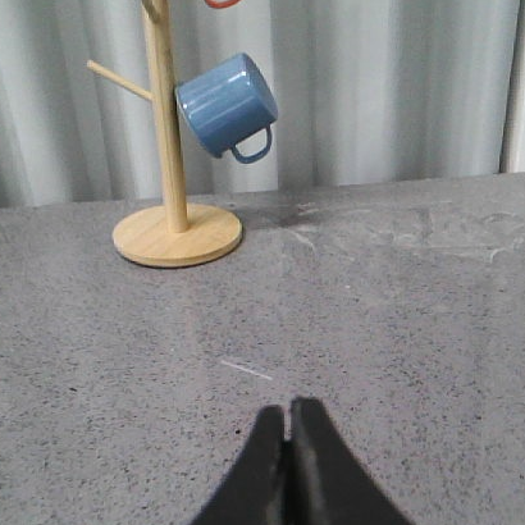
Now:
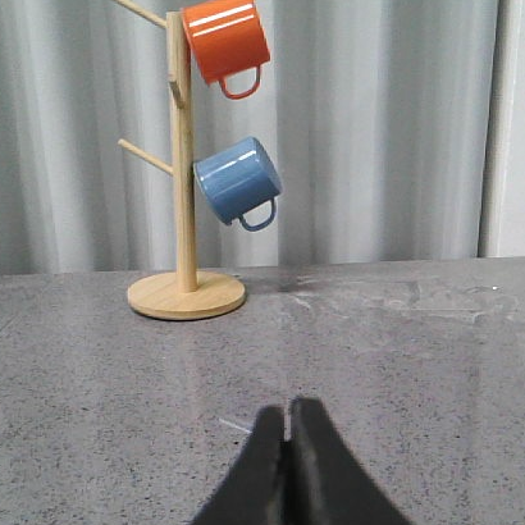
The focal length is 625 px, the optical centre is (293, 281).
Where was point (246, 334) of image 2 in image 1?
[245, 285]
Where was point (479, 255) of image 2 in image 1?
[500, 169]
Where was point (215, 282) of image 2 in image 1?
[208, 218]
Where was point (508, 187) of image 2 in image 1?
out of view
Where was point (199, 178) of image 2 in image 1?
[182, 105]
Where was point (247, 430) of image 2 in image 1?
[250, 415]
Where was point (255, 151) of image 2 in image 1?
[245, 72]
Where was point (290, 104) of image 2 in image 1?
[284, 5]
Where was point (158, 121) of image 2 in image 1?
[133, 30]
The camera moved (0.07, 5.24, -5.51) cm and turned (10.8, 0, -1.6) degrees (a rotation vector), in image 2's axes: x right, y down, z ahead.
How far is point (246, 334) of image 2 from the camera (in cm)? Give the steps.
Same point in image 1: (245, 285)
Lens distortion: small
With the camera's turn undone = (245, 285) rotated by (-10.8, 0, 1.6) degrees = (242, 403)
Parallax in y = 403 − 334 = 69 px
Pixels from centre = 403 − 281 = 122 px
Depth = (focal length × move down − pixels from centre × move ahead) ÷ parallax = (625 × 5.24 − 122 × (-5.51)) ÷ 69 = (3275 − (-672.22)) ÷ 69 = 3947.22 ÷ 69 = 57.2 cm
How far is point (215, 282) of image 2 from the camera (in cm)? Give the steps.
Same point in image 1: (208, 218)
Lens distortion: small
With the camera's turn undone = (208, 218) rotated by (-10.8, 0, 1.6) degrees = (208, 334)
Parallax in y = 334 − 282 = 52 px
Pixels from centre = 334 − 281 = 53 px
Depth = (focal length × move down − pixels from centre × move ahead) ÷ parallax = (625 × 5.24 − 53 × (-5.51)) ÷ 52 = (3275 − (-292.03)) ÷ 52 = 3567.03 ÷ 52 = 68.6 cm
